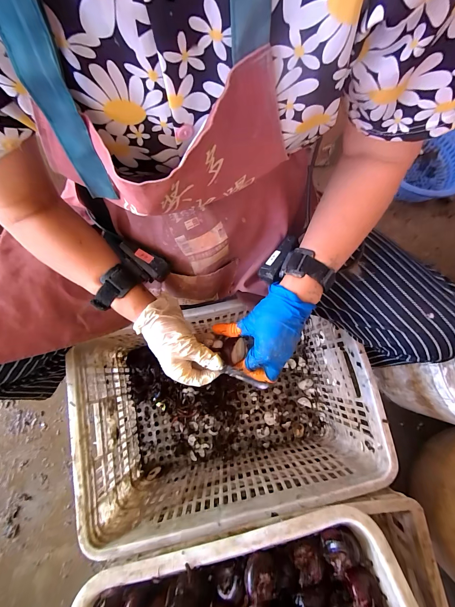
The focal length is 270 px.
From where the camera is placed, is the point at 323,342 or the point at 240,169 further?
the point at 323,342

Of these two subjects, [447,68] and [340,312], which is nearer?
[447,68]

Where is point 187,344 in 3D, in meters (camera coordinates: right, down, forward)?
(-0.051, 0.052, 0.343)

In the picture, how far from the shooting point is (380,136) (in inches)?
10.01

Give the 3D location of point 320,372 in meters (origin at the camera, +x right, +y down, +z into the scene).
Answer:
(0.237, 0.175, 0.693)

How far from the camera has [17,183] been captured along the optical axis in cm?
28.4

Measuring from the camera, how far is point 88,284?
0.333m

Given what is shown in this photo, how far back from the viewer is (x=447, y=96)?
211 millimetres

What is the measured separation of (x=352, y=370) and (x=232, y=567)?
0.371m

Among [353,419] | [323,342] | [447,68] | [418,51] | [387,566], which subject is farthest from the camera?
[323,342]

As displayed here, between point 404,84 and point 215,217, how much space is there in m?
0.207

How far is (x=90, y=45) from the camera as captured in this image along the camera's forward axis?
0.553ft

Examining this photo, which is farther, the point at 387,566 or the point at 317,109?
the point at 387,566

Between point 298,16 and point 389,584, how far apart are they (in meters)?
0.510

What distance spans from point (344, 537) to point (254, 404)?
417mm

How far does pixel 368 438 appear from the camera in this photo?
0.499 metres

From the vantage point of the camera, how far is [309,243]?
12.89 inches

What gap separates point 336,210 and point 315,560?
0.417 metres

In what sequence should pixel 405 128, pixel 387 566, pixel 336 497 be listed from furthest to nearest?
pixel 336 497 > pixel 387 566 > pixel 405 128

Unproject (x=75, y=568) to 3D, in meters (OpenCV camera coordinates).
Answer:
(-0.370, 0.644, 0.659)

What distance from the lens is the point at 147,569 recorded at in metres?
0.311

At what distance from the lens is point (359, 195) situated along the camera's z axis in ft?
1.000

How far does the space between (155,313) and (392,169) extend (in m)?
0.312
